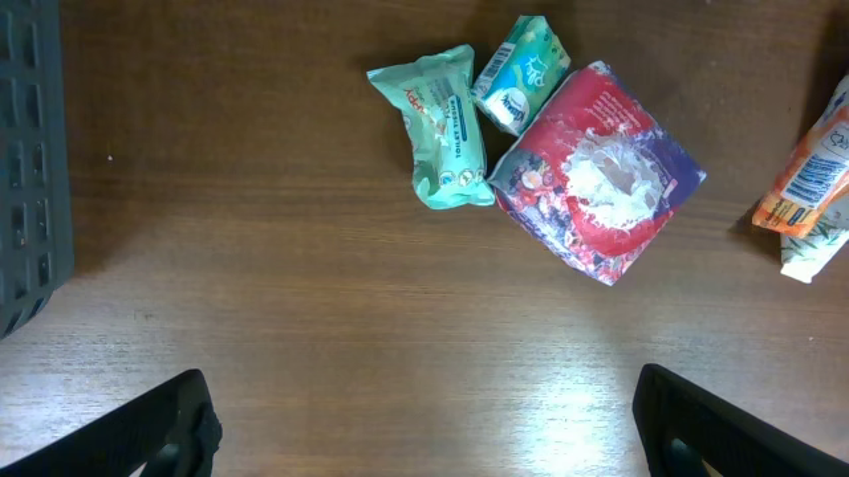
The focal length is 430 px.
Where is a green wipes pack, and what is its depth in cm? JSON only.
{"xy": [426, 85], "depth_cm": 31.2}
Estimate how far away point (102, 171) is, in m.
0.33
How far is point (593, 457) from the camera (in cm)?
43.7
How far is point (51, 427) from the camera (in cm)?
35.7
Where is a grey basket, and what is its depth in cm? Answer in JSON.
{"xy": [36, 240], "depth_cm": 28.4}
